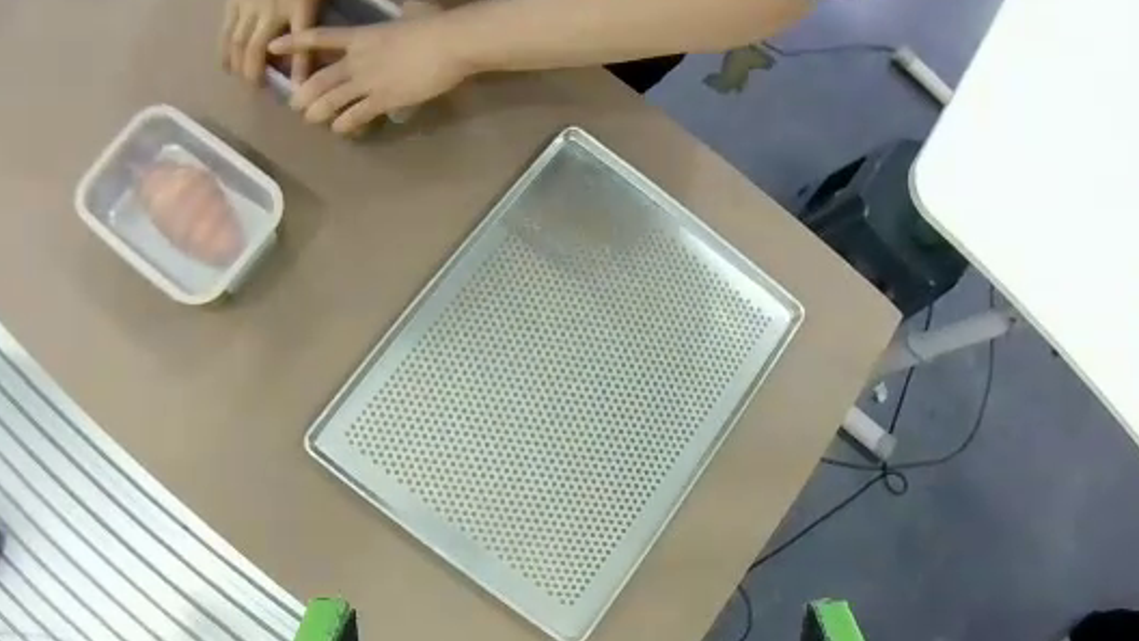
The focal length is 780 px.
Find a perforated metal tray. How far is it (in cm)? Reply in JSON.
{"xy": [557, 372], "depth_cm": 71.6}
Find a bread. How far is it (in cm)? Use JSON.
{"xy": [184, 201], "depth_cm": 64.7}
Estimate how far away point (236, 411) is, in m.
0.659
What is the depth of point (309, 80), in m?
0.630
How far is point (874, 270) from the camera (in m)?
1.419
